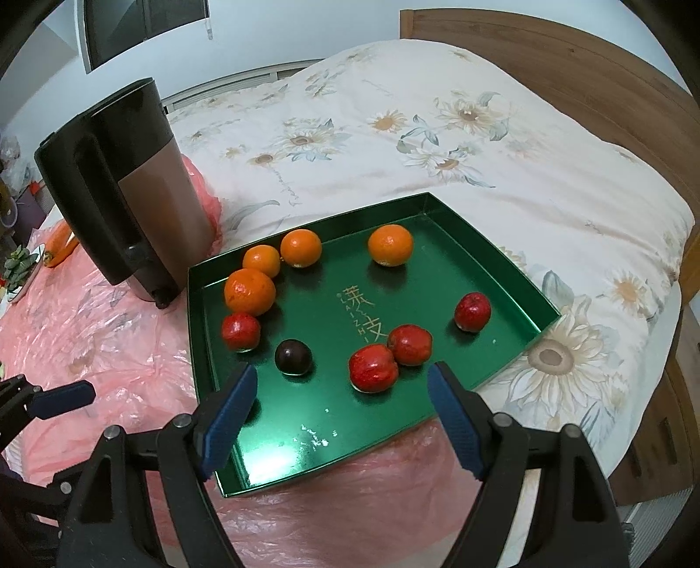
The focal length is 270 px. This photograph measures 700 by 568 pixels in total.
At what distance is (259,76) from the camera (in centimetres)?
134.7

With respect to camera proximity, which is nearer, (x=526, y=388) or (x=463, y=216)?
(x=526, y=388)

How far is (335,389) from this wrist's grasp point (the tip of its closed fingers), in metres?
0.074

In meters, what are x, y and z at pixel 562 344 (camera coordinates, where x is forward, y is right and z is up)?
(0.193, 0.213, -0.050)

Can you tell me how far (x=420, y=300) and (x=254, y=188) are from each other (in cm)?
29.3

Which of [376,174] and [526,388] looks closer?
[526,388]

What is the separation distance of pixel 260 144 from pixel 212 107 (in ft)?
2.303

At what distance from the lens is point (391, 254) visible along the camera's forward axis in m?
0.248

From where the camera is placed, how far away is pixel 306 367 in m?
0.193

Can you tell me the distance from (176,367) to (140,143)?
20.5 centimetres

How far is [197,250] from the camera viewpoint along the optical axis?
0.283 m

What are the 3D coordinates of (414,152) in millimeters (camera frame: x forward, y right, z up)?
(422, 127, 251)

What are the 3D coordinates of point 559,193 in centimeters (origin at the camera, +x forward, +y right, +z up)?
(31.4, 35.8, 16.4)

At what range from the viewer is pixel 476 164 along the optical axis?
390 mm

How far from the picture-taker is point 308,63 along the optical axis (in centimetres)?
137.9

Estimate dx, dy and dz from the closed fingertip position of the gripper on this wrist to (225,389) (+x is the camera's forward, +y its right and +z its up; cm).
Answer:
(-3.9, -4.5, 0.0)

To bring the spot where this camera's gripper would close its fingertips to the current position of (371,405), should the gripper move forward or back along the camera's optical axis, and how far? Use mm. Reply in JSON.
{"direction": "forward", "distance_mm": 54}

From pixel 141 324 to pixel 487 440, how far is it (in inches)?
12.53

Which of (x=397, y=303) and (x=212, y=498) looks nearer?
(x=212, y=498)

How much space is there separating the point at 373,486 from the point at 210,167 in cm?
55.8

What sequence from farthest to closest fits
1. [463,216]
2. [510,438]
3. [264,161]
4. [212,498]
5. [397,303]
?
[264,161] > [463,216] > [397,303] > [212,498] > [510,438]

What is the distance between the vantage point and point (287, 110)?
25.06 inches

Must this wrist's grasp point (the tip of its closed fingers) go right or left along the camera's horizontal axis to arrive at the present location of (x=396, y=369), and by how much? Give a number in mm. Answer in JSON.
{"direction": "right", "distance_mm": 35}

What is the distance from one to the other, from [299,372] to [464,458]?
14.2 centimetres

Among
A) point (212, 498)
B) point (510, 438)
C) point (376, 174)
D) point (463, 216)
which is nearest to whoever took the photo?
point (510, 438)

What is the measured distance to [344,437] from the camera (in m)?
0.169

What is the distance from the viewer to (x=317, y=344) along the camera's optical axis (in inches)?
8.62
